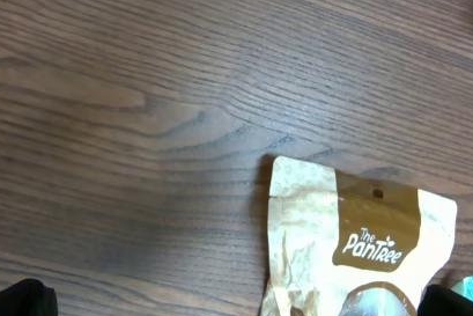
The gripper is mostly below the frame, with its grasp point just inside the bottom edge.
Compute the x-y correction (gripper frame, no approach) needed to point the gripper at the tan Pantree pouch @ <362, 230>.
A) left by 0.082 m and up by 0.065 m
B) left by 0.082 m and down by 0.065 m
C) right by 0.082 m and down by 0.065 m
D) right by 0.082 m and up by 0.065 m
C) right by 0.082 m and down by 0.065 m

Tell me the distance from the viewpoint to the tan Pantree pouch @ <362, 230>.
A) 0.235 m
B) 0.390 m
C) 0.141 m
A) 0.235 m

